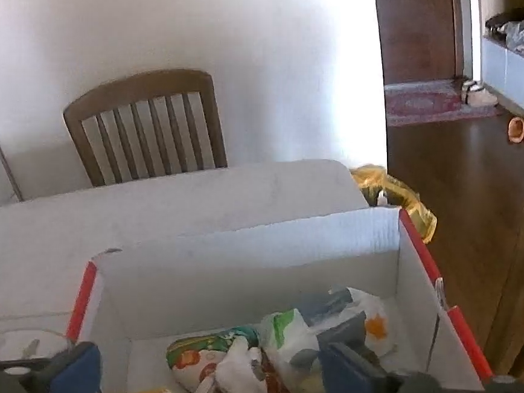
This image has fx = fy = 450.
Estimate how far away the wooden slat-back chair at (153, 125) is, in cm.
133.5
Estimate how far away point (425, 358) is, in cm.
33.3
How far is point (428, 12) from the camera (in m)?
2.46
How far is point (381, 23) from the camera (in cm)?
252.2
